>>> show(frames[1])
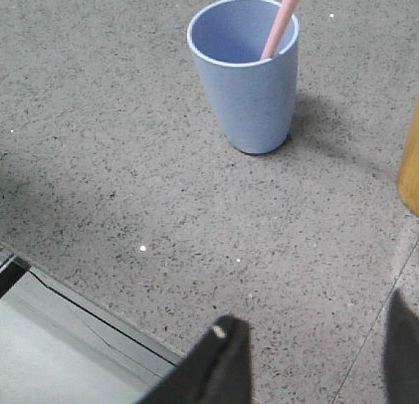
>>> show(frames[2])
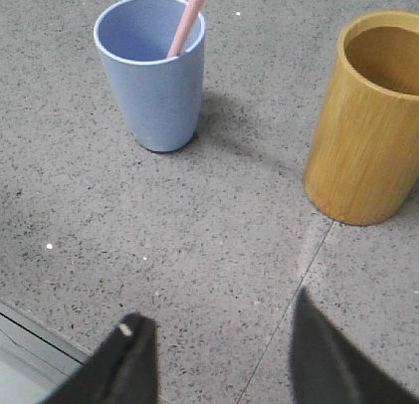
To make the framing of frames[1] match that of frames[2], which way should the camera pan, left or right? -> right
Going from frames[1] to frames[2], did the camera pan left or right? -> right
